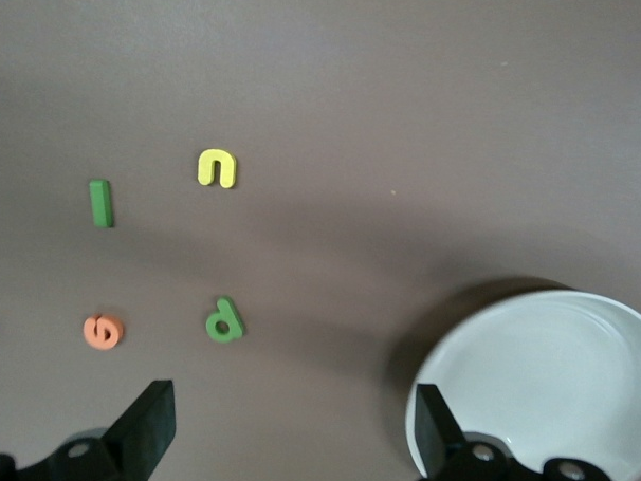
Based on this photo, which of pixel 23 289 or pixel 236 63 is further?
pixel 23 289

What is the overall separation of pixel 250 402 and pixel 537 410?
22.9cm

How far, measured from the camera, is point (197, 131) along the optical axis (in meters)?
0.270

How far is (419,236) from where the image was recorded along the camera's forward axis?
28.6 centimetres

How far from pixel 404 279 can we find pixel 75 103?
251 mm

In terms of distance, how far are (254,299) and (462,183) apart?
168 millimetres

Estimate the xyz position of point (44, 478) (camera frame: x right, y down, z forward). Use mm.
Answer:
(-68, 58, 100)

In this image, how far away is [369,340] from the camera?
308mm

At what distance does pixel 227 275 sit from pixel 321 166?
103mm

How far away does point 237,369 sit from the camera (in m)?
0.316

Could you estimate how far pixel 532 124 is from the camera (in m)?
0.266

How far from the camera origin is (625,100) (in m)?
0.262

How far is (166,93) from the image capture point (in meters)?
0.263

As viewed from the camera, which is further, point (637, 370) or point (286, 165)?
point (637, 370)

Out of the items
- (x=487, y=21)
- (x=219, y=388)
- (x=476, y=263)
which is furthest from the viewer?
(x=219, y=388)

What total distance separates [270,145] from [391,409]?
224 millimetres

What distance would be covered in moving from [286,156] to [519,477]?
0.722 feet

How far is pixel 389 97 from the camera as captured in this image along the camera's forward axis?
26.3 cm

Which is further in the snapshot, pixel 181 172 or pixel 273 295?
pixel 273 295

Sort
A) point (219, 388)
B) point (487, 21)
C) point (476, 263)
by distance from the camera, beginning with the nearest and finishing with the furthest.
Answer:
point (487, 21) → point (476, 263) → point (219, 388)

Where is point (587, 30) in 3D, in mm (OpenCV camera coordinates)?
(166, -131, 251)

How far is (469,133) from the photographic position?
0.268 meters

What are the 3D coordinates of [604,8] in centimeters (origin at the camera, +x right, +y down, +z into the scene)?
(17.4, -14.2, 24.8)
